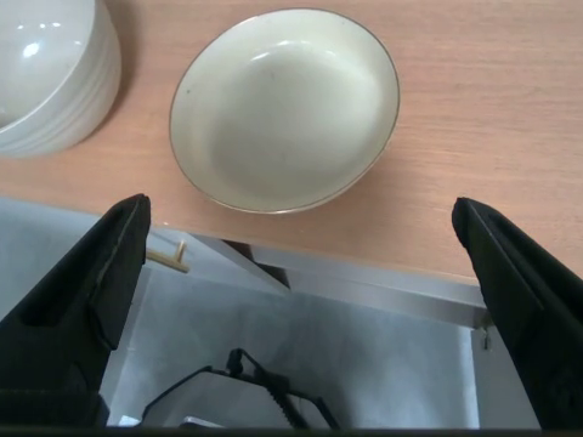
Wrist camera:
(1) Measure how far the dish at (283, 103) and the bowl at (4, 73) are from each other. (in millimeters) Leave out the unit.
Solution: 219
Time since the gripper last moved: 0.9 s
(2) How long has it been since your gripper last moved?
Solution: 0.9 s
(3) Work out how far the bowl at (4, 73) is from the camera's viewpoint. (in millimeters) Leave out the unit.
Solution: 299
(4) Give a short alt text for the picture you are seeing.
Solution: Gripper above pale crockery on a wooden surface
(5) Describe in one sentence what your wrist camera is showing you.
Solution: Two black gripper fingers reach in over a wood-look surface with pale crockery on it, and a grey floor is visible below the edge.
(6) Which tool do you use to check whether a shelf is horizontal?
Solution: A spirit level
(7) What is the distance between the camera and the spot at pixel (47, 140)? (in millimeters) Leave out the unit.
Solution: 253
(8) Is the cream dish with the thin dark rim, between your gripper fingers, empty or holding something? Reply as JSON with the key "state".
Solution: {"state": "empty"}
